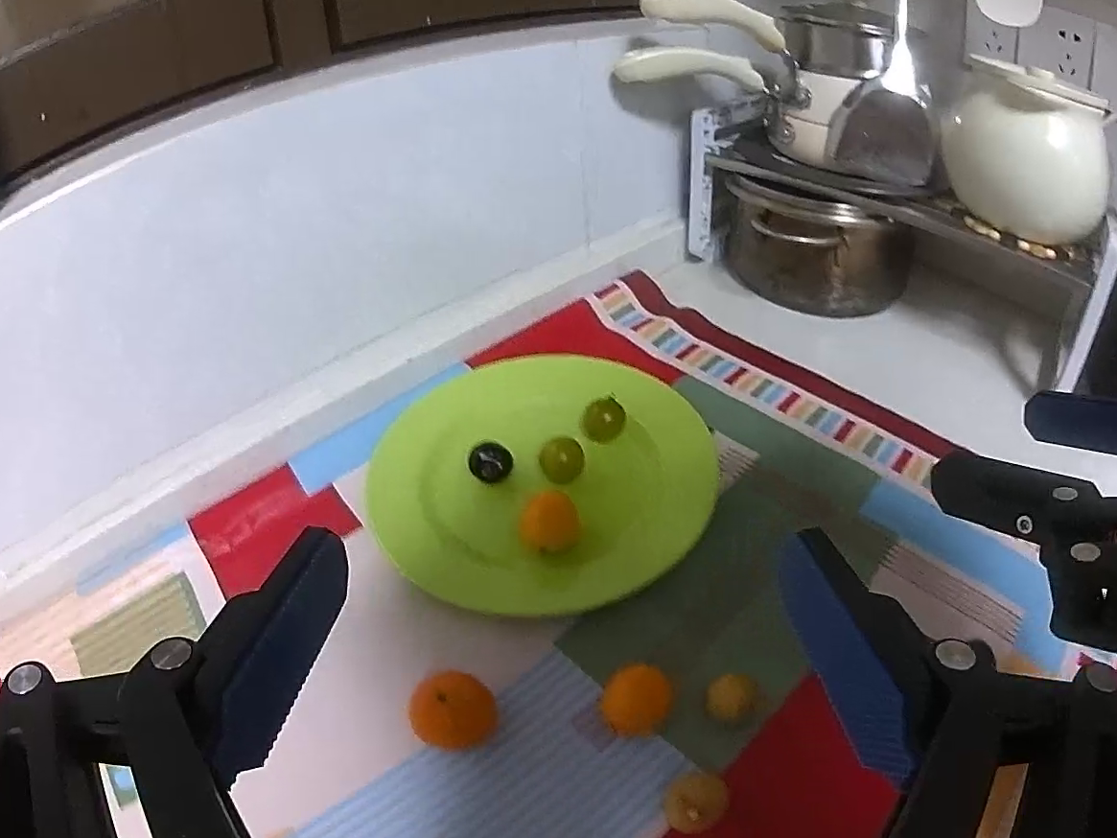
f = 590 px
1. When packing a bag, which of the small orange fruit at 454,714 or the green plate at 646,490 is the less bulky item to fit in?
the small orange fruit
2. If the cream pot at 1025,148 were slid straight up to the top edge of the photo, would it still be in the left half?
no
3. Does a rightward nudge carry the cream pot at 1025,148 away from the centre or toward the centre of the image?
away from the centre
